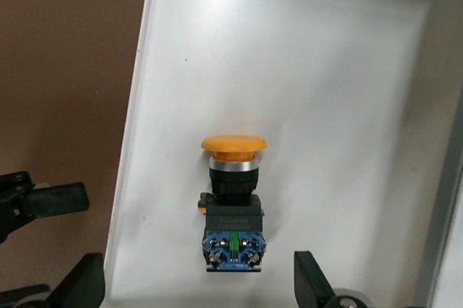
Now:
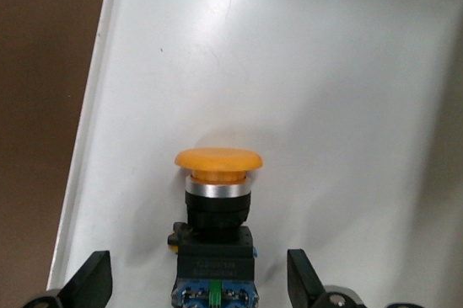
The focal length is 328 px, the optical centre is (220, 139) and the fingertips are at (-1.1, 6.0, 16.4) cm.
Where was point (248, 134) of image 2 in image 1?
[256, 122]
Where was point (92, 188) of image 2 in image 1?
[136, 169]
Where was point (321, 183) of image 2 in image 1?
[314, 157]
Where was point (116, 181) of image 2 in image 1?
[155, 162]
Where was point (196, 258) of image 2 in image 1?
[220, 216]
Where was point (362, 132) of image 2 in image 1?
[346, 117]
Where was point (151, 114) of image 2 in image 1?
[180, 110]
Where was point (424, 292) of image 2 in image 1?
[397, 235]
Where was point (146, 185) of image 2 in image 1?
[178, 164]
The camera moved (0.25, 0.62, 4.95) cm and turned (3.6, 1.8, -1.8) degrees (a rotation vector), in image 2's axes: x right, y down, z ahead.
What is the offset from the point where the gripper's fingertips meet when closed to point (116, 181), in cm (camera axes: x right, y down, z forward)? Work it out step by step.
Match in image 1: (155, 162)
Lens distortion: small
With the camera's turn undone = (155, 162) rotated by (-3.6, -1.8, 1.8) degrees = (143, 181)
Shift in x = 143 - 116 = 27 px
Pixels from centre = 143 - 220 = -77 px
Depth = (focal length * move right - pixels from centre * move ahead) / shift = (328 * 0.25 - (-77) * 4.95) / 27 = (82 - (-381.15)) / 27 = 463.15 / 27 = 17.2 cm
Right of the camera = (x - centre x) * depth / focal length = (116 - 220) * 17.2 / 328 = -5.5 cm
Down from the camera = (y - centre y) * depth / focal length = (181 - 139) * 17.2 / 328 = 2.2 cm
Offset = (right, down, depth) - fingertips = (-5.5, 2.2, 17.2) - (-1.1, 6.0, 16.4) = (-4.4, -3.8, 0.8) cm
Between the fingers? no
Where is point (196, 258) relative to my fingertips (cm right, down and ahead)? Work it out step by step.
Match in image 1: (220, 216)
Lens distortion: small
With the camera's turn undone = (220, 216) rotated by (-3.6, -1.8, 1.8) degrees = (207, 238)
Shift in y = 238 - 258 = -20 px
Pixels from centre = 238 - 139 = 99 px
Depth = (focal length * move down - pixels from centre * move ahead) / shift = (328 * 0.62 - 99 * 4.95) / (-20) = (203.36 - 490.05) / (-20) = -286.69 / (-20) = 14.3 cm
Right of the camera = (x - centre x) * depth / focal length = (196 - 220) * 14.3 / 328 = -1.0 cm
Down from the camera = (y - centre y) * depth / focal length = (258 - 139) * 14.3 / 328 = 5.2 cm
Offset = (right, down, depth) - fingertips = (-1.0, 5.2, 14.3) - (-1.1, 6.0, 16.4) = (0.1, -0.8, -2.1) cm
Between the fingers? yes
